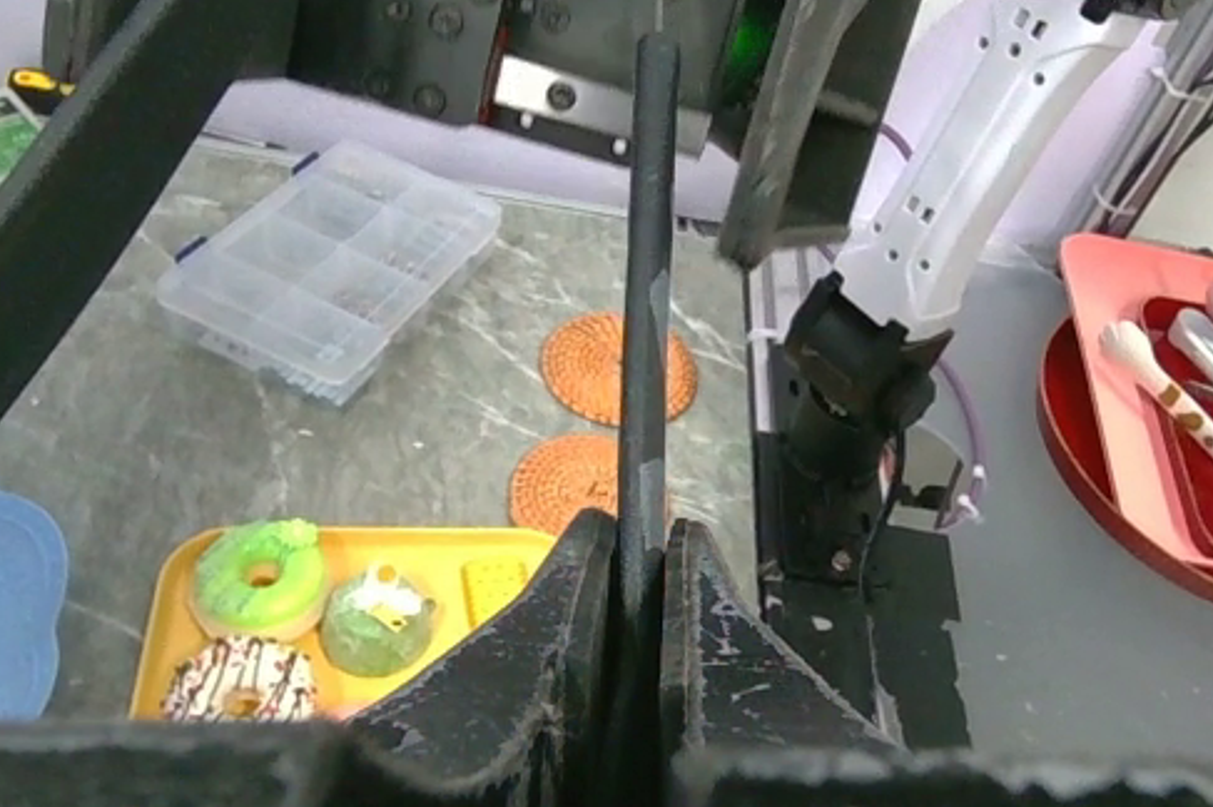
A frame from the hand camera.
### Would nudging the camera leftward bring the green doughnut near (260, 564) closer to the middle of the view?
yes

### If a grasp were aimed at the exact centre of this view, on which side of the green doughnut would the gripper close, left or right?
right

